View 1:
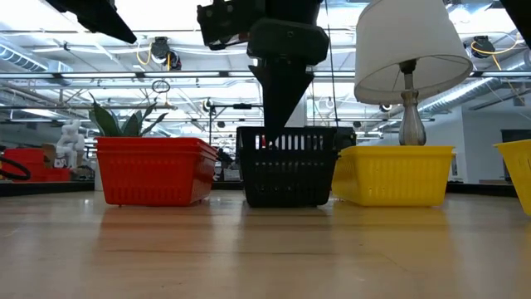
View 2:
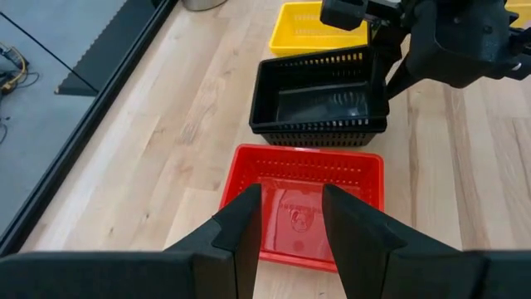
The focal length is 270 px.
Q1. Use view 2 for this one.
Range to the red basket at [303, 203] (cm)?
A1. 31.5 cm

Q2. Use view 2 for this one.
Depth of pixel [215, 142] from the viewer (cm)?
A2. 39.5 cm

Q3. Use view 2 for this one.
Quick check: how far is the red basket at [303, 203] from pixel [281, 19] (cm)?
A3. 28.0 cm

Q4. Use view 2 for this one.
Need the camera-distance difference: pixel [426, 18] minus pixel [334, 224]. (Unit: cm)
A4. 9.4 cm

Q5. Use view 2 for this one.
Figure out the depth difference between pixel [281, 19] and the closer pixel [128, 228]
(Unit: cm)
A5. 6.1 cm

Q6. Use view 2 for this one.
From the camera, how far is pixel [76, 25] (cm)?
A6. 236.6 cm

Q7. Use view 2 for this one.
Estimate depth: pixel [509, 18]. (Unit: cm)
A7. 17.6 cm

